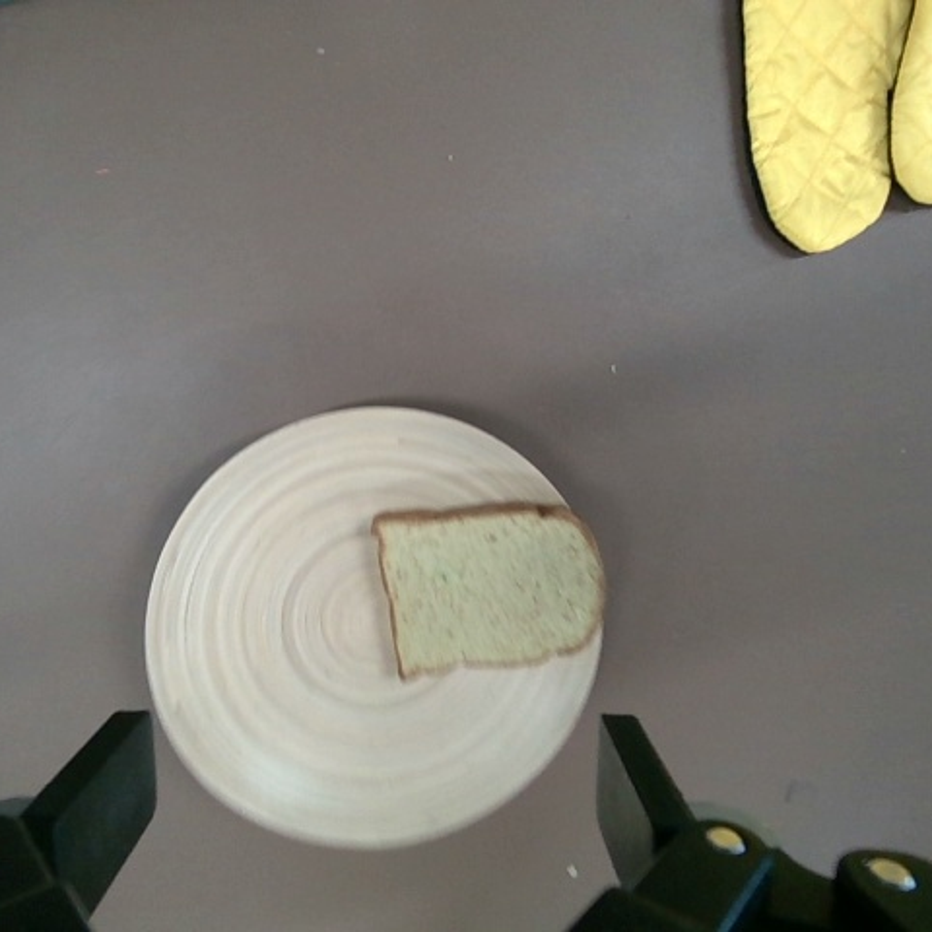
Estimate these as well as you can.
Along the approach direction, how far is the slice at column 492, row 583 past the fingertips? 329 mm
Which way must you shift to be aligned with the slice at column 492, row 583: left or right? right
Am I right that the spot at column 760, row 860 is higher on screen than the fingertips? no
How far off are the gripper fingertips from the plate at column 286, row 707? 381 mm
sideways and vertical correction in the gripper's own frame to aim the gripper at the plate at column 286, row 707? left by 86 mm, down by 131 mm
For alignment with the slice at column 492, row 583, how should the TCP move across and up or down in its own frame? right by 55 mm, down by 38 mm
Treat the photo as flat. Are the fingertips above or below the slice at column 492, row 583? below
